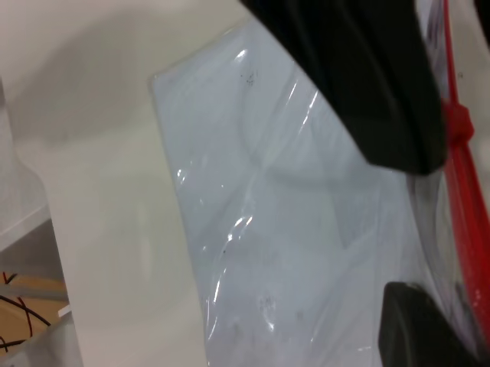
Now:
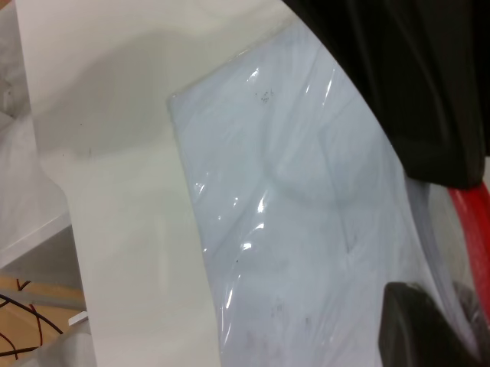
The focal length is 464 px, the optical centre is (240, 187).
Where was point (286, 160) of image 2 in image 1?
[274, 146]
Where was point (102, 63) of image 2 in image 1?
[79, 43]
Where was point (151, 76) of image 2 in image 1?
[131, 56]
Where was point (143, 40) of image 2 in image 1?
[122, 18]
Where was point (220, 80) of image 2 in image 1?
[204, 61]
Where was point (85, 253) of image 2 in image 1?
[64, 244]
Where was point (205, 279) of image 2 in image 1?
[190, 271]
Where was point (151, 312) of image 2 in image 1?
[135, 306]
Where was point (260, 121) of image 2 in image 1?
[246, 105]
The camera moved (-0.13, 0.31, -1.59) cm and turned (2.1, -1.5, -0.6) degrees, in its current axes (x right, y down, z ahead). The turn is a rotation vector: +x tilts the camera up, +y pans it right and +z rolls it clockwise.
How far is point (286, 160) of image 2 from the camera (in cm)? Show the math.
In image 1: (274, 146)
Lens distortion: small
Without the rotation = (274, 146) rotated by (-2.1, 1.5, 0.6) degrees = (286, 163)
Disparity in y = 163 − 160 = 3 px, too small to triangulate
Estimated depth ≈ 31.9 cm
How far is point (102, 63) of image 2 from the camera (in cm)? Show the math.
In image 1: (79, 43)
Lens distortion: small
Without the rotation = (79, 43) rotated by (-2.1, 1.5, 0.6) degrees = (96, 61)
Disparity in x = 96 − 102 = -6 px, too small to triangulate
Estimated depth ≈ 45.2 cm
